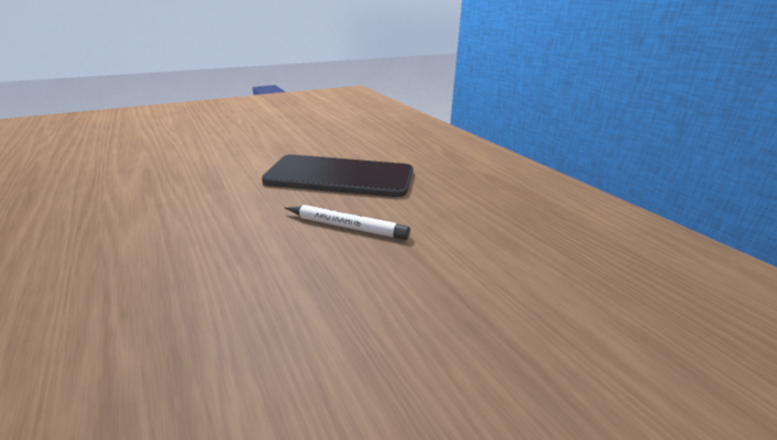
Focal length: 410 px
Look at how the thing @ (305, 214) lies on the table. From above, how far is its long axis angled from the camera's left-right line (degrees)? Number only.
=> 20
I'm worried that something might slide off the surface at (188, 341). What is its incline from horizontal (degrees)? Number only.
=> 0
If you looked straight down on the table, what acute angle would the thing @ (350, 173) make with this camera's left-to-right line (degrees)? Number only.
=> 9
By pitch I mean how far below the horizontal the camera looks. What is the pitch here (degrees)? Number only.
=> 29
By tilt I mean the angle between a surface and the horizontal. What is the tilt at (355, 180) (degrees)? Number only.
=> 0
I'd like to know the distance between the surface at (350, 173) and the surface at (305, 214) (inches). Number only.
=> 3.6
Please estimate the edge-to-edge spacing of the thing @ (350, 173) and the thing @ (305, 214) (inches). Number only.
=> 1.9
